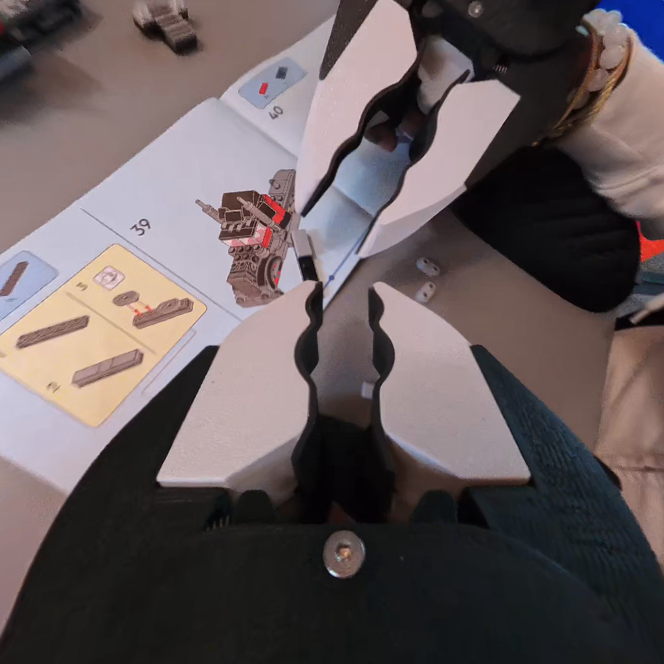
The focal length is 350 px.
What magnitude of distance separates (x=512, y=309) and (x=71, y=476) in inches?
9.91

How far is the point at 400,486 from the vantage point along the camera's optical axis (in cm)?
7.5

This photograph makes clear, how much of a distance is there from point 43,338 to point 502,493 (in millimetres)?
177

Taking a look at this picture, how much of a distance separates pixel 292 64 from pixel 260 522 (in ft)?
0.912

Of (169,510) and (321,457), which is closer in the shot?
(169,510)

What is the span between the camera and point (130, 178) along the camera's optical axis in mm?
180

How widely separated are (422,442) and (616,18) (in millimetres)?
257

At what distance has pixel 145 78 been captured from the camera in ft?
0.650

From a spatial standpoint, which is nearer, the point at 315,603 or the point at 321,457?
the point at 315,603

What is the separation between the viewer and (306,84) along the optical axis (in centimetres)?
23.2

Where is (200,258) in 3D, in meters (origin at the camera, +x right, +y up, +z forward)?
(-0.066, 0.038, 0.181)

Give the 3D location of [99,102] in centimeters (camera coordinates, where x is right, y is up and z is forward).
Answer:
(-12.3, 12.3, 18.6)

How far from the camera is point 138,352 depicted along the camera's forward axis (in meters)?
0.162

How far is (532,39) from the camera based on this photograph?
0.419 ft

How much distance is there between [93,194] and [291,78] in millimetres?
148

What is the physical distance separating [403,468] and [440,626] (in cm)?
2.8

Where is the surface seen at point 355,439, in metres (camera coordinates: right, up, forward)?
(0.012, -0.049, 0.164)

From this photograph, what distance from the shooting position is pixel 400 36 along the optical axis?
0.135 meters

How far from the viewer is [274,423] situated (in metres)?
0.075

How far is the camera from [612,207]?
0.264 meters
